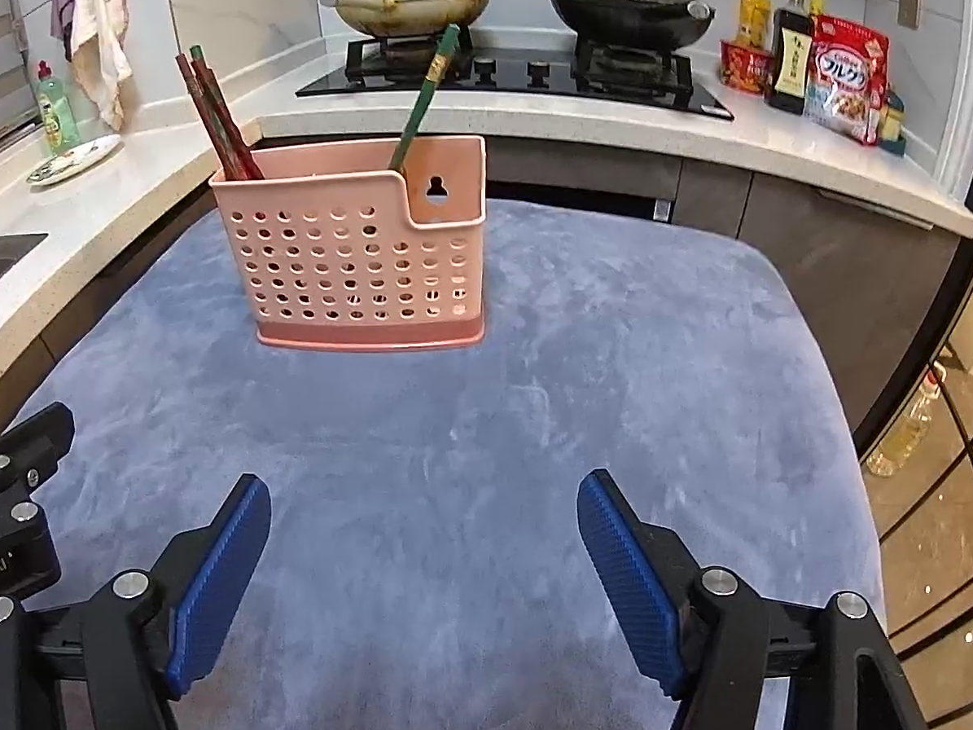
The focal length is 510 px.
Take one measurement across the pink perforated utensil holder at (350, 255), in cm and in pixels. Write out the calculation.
True size ≈ 16.0 cm
Edge pixels: (347, 141), (353, 349)
Size in pixels = √((353 − 347)² + (349 − 141)²) = 208 px
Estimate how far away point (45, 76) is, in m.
0.706
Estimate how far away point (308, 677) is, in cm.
21.7
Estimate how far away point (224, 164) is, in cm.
33.0
